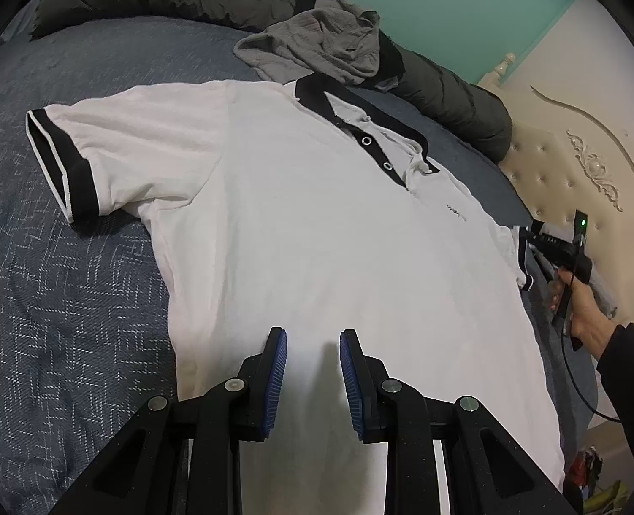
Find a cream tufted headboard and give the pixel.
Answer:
(564, 177)

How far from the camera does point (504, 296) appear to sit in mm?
281

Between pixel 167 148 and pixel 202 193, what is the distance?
0.046 meters

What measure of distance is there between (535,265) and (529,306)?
0.263 metres

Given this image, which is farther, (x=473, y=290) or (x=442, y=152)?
(x=442, y=152)

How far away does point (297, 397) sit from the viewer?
11.3 cm

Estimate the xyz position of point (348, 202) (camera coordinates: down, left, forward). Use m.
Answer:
(-0.045, -0.026, 0.211)

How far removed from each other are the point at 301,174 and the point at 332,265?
0.269 feet

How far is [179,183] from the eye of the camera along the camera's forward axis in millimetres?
132

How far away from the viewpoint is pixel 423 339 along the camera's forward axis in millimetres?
168

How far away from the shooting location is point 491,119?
73.4 cm

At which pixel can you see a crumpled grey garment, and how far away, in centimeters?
[324, 42], 47.7 centimeters

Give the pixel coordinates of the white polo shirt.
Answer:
(290, 232)

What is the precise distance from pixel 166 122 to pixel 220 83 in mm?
102

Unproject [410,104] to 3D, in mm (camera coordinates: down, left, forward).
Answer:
(-504, -309, 707)

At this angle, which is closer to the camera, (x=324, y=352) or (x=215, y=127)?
(x=324, y=352)

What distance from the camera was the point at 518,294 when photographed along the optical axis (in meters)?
0.317

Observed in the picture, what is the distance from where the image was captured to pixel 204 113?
179 mm

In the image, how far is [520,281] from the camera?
36.0 cm

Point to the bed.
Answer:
[58,274]

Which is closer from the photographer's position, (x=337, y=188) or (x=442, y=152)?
(x=337, y=188)
